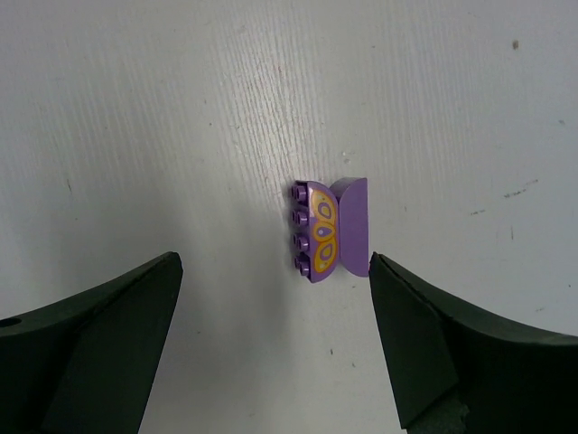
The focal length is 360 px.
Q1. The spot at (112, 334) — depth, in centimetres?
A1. 9.3 cm from the camera.

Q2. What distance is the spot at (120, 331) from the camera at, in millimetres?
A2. About 97 mm from the camera.

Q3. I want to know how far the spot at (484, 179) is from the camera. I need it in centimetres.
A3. 27.1 cm from the camera.

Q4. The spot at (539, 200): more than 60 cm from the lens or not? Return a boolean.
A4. false

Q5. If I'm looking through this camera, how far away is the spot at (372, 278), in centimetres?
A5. It's 14.7 cm away.

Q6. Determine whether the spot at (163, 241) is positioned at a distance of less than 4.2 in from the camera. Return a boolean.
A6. false

